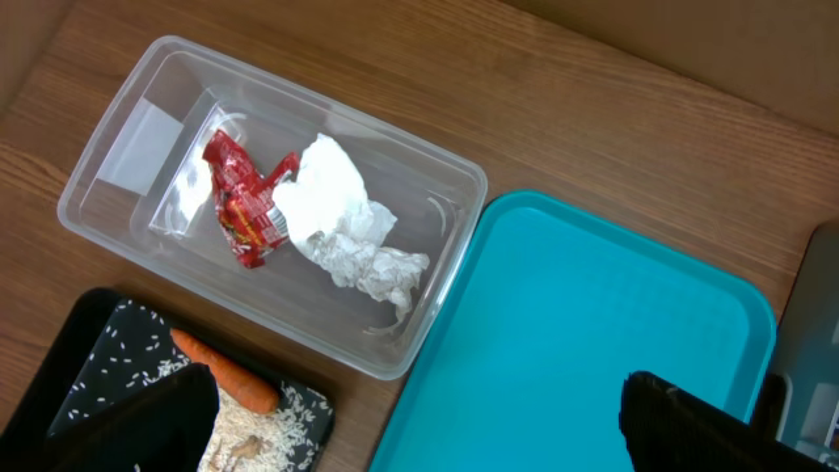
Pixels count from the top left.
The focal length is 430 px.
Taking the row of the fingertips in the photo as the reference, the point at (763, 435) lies below it.
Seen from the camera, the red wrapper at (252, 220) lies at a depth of 40.8 cm.
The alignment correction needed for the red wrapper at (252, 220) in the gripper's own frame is 16.3 cm to the left and 9.3 cm down.
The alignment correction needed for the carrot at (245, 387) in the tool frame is 16.5 cm to the left and 22.9 cm down.
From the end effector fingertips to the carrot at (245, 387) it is 36.1 cm.
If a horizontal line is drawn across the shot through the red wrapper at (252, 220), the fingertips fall below it.
